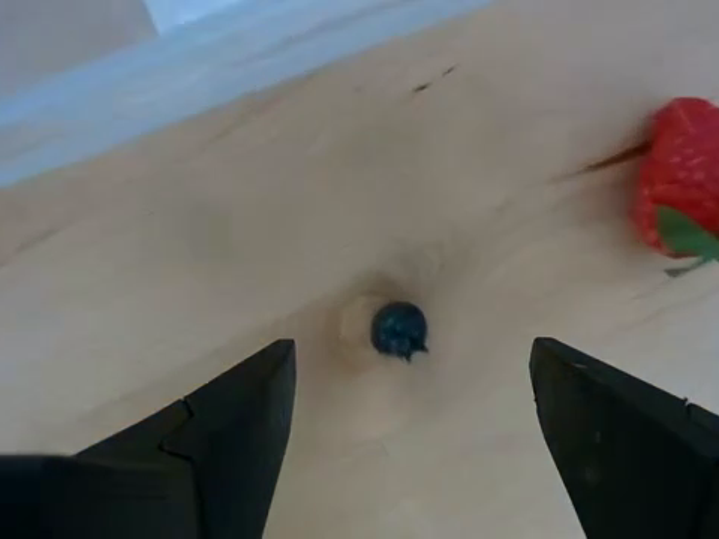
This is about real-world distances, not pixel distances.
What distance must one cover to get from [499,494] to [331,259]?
91 mm

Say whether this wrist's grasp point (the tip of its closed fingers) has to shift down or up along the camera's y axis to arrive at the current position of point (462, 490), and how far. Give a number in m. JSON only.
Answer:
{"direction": "down", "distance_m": 0.048}

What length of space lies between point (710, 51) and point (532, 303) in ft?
0.24

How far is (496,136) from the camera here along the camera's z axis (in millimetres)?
120

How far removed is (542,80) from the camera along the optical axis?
117mm

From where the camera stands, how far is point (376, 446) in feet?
0.48

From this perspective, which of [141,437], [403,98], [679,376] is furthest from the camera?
[679,376]

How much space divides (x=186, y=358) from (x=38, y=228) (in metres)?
0.05

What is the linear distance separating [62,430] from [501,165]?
0.486 ft

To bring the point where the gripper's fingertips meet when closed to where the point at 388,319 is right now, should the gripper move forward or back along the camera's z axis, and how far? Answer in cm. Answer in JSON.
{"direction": "forward", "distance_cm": 2.0}

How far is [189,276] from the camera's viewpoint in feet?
0.42

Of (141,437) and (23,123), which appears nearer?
(141,437)

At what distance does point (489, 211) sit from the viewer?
0.12 m

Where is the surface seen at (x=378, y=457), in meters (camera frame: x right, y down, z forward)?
(0.006, 0.057, 0.146)

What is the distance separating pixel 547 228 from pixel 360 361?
0.06 meters

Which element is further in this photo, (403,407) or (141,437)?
(403,407)

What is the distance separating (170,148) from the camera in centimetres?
12.0

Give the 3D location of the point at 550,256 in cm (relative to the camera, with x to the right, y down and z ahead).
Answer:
(5.1, -0.3, 12.9)

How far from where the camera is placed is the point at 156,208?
0.407 feet

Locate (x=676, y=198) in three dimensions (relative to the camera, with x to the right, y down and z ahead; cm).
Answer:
(6.8, -1.5, 10.3)

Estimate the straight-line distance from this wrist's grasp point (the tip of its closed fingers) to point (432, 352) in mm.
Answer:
29

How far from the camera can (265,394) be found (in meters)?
0.08

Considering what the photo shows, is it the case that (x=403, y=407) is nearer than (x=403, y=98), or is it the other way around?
(x=403, y=98)

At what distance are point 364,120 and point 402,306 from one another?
0.05 meters

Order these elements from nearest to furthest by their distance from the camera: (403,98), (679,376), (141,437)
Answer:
(141,437)
(403,98)
(679,376)

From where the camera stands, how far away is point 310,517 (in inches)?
6.03

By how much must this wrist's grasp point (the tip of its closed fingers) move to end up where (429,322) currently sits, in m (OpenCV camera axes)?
(0.010, -0.006, 0.024)
